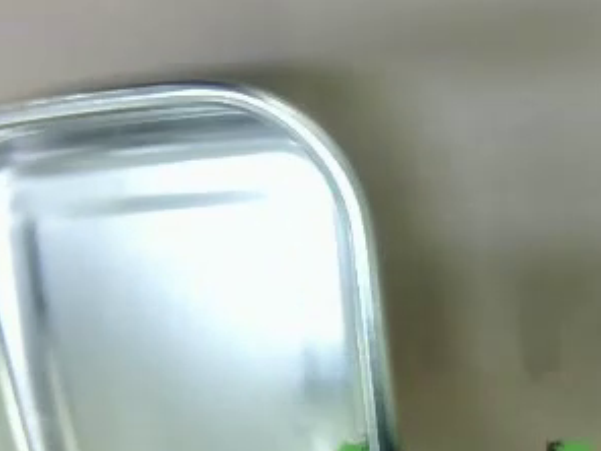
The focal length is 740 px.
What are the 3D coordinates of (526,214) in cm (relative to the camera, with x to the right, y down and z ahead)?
(5.4, -0.3, 17.0)

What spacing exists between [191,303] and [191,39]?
0.222 feet

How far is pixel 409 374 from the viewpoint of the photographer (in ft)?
0.599

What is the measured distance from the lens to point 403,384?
0.601 feet

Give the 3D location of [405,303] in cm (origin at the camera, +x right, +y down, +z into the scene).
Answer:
(2.6, 1.9, 18.0)

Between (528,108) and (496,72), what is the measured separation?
12 millimetres

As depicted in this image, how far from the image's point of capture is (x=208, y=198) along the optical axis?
18.6 cm

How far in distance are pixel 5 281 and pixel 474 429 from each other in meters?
0.132

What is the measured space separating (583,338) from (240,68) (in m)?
0.109

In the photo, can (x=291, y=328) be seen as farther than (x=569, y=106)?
Yes

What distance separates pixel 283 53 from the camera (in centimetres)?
17.6

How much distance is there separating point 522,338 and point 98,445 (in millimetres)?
123

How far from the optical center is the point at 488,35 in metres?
0.165

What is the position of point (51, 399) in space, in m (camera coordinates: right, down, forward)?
(-0.073, 0.049, 0.202)

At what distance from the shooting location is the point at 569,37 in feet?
0.530

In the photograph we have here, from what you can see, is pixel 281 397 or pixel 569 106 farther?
pixel 281 397

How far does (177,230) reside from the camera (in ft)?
0.621

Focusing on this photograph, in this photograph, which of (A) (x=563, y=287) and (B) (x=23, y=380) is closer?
(A) (x=563, y=287)

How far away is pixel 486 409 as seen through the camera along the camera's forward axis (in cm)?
18.0

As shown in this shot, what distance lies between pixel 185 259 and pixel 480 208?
7.6 centimetres

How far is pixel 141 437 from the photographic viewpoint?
201mm
